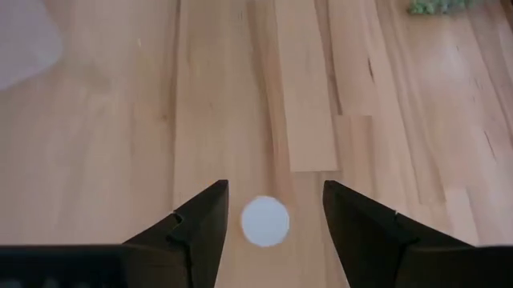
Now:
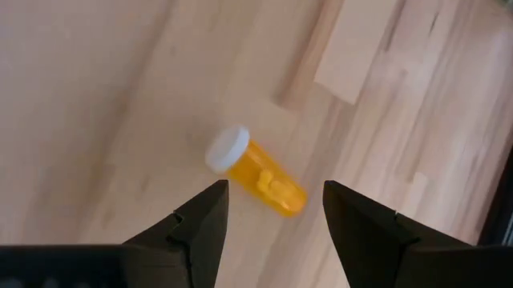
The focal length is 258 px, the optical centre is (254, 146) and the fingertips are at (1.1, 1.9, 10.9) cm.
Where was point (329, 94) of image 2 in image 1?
[311, 173]
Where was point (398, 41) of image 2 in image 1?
[347, 101]
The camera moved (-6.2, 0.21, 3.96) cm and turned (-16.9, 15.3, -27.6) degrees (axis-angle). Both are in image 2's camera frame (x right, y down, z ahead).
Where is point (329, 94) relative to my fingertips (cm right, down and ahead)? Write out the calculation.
Match in image 1: (311, 173)
Lens distortion: small
Without the rotation = (311, 173) rotated by (16.9, -15.3, 27.6) degrees = (243, 106)
Parallax in x = 243 - 329 = -86 px
Pixels from centre = 243 - 254 = -11 px
Depth = (focal length * move right - pixels from centre * move ahead) / parallax = (258 * (-6.2) - (-11) * 3.96) / (-86) = (-1599.6 - (-43.56)) / (-86) = -1556.04 / (-86) = 18.1 cm
Right of the camera = (x - centre x) * depth / focal length = (329 - 254) * 18.1 / 258 = 5.3 cm
Down from the camera = (y - centre y) * depth / focal length = (94 - 146) * 18.1 / 258 = -3.6 cm
Offset = (right, down, depth) - fingertips = (5.3, -3.6, 18.1) - (1.1, 1.9, 10.9) = (4.2, -5.5, 7.2) cm
If I closed now, would that point be between the fingertips? no
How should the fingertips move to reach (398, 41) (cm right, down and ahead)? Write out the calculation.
Match in image 1: (347, 101)
Lens distortion: small
Without the rotation = (347, 101) rotated by (16.9, -15.3, 27.6) degrees = (309, 59)
Parallax in x = 309 - 398 = -89 px
Pixels from centre = 309 - 254 = 55 px
Depth = (focal length * move right - pixels from centre * move ahead) / parallax = (258 * (-6.2) - 55 * 3.96) / (-89) = (-1599.6 - 217.8) / (-89) = -1817.4 / (-89) = 20.4 cm
Right of the camera ~ 11.5 cm
Down from the camera ~ -8.4 cm
Offset = (right, down, depth) - fingertips = (11.5, -8.4, 20.4) - (1.1, 1.9, 10.9) = (10.4, -10.3, 9.5) cm
If I closed now, would that point be between the fingertips? no
